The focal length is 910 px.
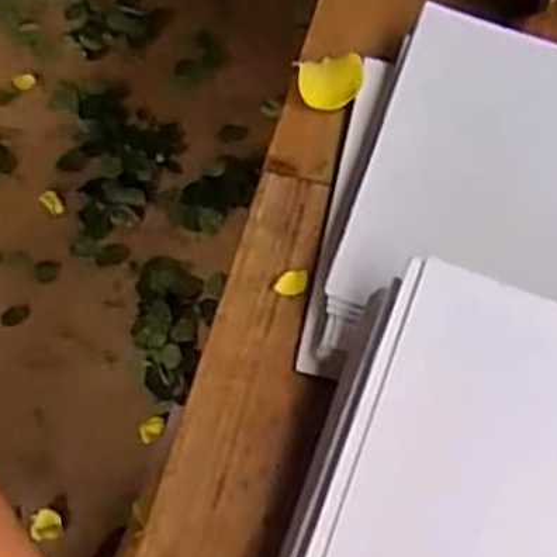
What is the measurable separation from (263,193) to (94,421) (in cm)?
95.0

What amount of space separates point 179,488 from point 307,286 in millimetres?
122

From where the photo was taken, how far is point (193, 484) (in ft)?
1.404

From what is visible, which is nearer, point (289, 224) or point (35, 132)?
point (289, 224)

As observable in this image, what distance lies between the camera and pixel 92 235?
4.946 feet

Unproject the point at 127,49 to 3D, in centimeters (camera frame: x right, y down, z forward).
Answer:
(-28.5, -43.0, 170.4)

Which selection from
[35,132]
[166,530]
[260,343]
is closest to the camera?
[166,530]

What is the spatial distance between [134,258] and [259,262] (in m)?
1.015

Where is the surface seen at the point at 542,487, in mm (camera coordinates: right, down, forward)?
(128, 101, 447)

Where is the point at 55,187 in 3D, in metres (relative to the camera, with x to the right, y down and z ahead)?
(-0.380, -0.155, 1.546)

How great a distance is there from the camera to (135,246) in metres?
1.486

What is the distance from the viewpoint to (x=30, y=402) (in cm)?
138.2

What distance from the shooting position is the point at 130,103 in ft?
5.234

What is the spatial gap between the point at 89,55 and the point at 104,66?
4.1cm

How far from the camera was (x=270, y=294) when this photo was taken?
47.6 cm

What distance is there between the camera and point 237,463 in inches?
17.02

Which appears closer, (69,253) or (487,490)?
(487,490)

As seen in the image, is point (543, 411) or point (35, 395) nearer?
point (543, 411)

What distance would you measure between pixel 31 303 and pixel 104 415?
0.226m

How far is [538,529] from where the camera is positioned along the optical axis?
1.475ft

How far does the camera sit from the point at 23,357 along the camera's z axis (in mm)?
1393

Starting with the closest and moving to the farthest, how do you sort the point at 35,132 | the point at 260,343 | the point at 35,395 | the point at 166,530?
1. the point at 166,530
2. the point at 260,343
3. the point at 35,395
4. the point at 35,132

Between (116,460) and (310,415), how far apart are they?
0.991 m
